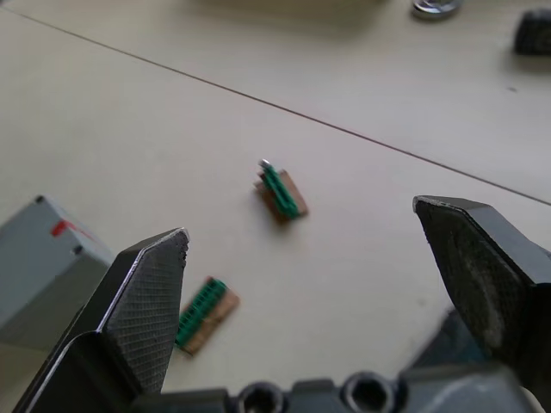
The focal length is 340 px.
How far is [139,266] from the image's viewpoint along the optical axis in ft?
0.244

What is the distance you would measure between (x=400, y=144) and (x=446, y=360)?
0.514 ft

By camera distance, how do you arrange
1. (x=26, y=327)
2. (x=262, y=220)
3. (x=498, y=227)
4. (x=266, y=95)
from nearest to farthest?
(x=498, y=227) < (x=26, y=327) < (x=262, y=220) < (x=266, y=95)

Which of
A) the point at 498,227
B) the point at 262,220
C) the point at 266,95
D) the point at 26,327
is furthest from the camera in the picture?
the point at 266,95

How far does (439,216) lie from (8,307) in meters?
0.221

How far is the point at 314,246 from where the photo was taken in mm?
227

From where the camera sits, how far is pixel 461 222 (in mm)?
77

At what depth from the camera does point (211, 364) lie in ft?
0.632

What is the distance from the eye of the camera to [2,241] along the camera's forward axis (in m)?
0.209

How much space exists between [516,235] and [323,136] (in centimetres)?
22.4

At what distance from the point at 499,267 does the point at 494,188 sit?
202 mm

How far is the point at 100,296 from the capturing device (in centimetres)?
6.6

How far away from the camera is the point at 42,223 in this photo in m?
0.212

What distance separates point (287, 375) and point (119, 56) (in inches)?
15.95

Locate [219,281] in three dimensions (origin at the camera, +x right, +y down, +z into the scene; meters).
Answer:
(-0.036, 0.051, 0.219)

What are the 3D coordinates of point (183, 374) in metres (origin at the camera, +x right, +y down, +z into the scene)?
(-0.053, 0.099, 0.191)

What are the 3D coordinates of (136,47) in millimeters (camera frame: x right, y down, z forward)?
(-171, -191, 410)

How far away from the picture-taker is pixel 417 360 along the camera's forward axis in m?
0.181

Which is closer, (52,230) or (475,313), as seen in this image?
(475,313)

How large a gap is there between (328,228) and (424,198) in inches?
5.19

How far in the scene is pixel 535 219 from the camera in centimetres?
21.4

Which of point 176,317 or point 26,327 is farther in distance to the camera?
point 26,327

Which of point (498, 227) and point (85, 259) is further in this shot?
point (85, 259)
